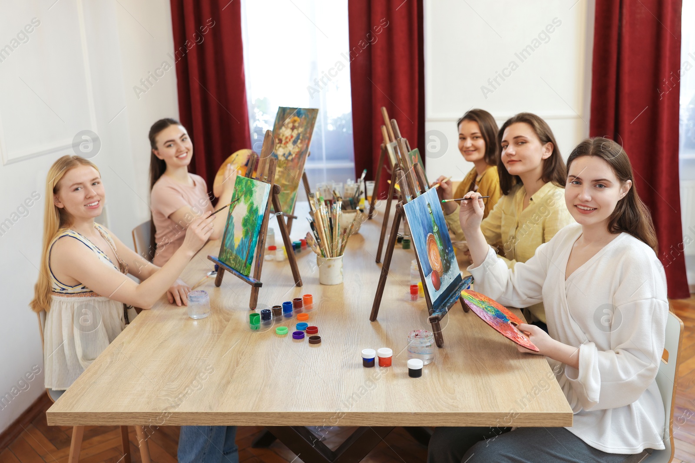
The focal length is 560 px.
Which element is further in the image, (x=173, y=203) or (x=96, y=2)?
(x=96, y=2)

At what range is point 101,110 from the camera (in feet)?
11.6

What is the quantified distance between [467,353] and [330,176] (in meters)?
2.77

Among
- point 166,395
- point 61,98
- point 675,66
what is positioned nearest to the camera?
point 166,395

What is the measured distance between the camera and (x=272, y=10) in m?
3.84

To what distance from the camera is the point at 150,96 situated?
3.90 meters

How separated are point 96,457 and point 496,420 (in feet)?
5.87

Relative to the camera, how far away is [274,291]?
6.48 feet

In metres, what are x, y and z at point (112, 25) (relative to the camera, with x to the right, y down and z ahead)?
(-1.54, -1.35, 3.68)

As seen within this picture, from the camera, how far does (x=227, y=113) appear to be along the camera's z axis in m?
3.92

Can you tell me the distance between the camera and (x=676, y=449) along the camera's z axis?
2191mm

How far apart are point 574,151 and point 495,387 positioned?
2.42ft

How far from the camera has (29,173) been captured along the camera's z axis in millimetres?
2658

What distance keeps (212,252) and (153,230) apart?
482 millimetres

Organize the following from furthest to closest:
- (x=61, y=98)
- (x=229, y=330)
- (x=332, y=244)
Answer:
(x=61, y=98), (x=332, y=244), (x=229, y=330)

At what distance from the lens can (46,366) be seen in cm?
181

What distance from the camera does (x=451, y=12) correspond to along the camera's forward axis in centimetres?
368

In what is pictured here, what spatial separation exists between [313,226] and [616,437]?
118 cm

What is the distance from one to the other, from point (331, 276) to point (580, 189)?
0.90m

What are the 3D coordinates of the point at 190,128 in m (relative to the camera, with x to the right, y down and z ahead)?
(-1.12, -0.74, 4.00)

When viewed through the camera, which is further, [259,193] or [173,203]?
[173,203]

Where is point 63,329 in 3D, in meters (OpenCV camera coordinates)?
(-0.92, 0.32, 1.82)
